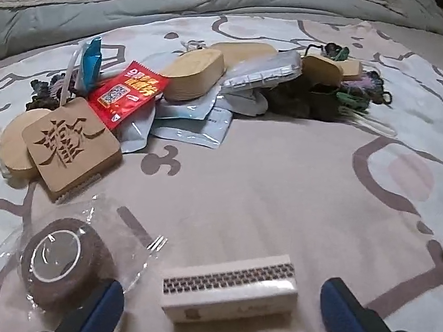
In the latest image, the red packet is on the left.
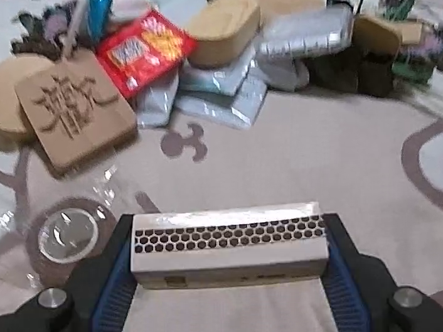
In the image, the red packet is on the left.
